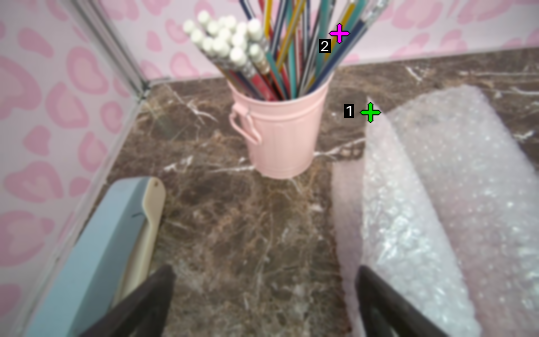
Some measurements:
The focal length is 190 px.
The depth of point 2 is 13.5 cm.
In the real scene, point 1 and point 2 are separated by 6.7 cm, point to point.
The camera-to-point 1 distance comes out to 16.5 cm.
